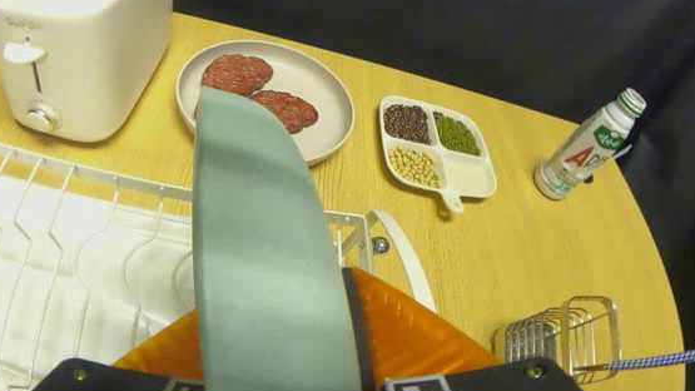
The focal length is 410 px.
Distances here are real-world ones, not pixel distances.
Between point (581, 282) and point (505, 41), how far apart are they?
507 millimetres

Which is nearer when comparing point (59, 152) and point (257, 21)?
point (59, 152)

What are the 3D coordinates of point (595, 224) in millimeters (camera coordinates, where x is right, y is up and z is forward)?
(364, -69, 529)

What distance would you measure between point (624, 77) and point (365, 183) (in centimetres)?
69.8

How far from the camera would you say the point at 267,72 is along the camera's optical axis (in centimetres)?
46.9

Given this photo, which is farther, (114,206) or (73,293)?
(114,206)

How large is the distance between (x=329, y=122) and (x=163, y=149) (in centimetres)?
18.8

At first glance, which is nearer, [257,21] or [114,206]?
[114,206]

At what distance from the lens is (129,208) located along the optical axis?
1.017 ft

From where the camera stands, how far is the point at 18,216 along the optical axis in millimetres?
261

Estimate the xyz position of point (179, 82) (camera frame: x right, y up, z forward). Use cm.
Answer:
(-17.7, 13.2, 39.0)

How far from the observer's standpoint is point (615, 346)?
27.8 cm

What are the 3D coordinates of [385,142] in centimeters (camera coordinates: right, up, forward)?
(4.4, 6.9, 46.6)

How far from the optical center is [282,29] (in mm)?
625

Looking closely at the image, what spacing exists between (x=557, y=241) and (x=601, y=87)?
502 mm

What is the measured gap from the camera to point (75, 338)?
232mm

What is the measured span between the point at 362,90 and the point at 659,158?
2.497ft

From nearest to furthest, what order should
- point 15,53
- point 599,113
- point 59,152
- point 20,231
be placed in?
point 15,53 < point 20,231 < point 59,152 < point 599,113

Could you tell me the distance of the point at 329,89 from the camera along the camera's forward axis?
0.484 metres

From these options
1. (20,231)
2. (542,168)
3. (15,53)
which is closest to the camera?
(15,53)

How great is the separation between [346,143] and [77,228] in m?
0.307

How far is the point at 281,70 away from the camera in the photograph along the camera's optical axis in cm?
48.9

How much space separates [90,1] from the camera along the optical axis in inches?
8.41
